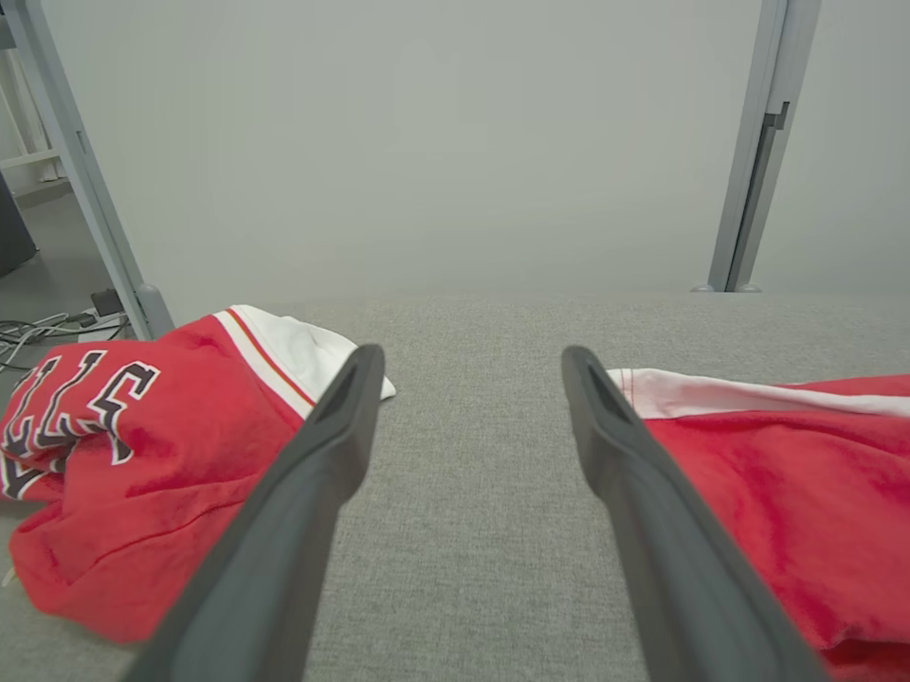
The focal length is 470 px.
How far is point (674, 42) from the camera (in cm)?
56.9
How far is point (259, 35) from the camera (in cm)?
61.5
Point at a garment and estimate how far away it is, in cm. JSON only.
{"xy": [139, 437], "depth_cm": 20.1}
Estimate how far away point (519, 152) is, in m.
0.657
